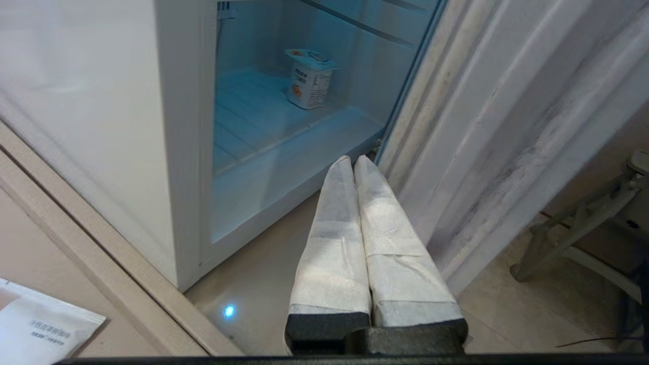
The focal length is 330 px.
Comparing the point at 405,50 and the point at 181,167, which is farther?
the point at 405,50

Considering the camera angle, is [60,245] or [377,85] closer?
[60,245]

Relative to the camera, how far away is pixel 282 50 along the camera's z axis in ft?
1.635

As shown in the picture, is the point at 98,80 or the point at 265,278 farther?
the point at 265,278

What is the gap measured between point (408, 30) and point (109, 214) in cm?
36.8

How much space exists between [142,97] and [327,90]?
34.9 centimetres

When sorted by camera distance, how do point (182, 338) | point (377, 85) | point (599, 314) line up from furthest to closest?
point (599, 314), point (377, 85), point (182, 338)

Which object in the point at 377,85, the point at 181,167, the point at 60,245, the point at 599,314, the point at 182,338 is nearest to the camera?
the point at 181,167

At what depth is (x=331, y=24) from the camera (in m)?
0.437

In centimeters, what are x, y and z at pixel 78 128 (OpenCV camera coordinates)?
(-16.7, -3.9, 22.3)

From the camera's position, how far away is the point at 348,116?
483mm

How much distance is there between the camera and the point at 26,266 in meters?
0.276

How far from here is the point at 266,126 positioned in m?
0.418

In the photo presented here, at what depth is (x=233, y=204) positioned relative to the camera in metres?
0.309

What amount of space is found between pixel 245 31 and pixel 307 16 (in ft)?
0.285

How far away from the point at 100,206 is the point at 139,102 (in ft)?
0.540

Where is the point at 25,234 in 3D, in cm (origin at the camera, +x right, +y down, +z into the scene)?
(-26.8, 4.4, 29.5)

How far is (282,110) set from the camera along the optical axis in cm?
45.6

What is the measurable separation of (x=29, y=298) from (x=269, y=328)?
7.32 inches

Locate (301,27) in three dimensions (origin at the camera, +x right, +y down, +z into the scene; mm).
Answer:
(-32, -223, 464)

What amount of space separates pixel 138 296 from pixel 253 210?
4.48 inches

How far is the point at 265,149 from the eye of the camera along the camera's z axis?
38.2 cm

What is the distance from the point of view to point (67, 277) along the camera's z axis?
0.273m
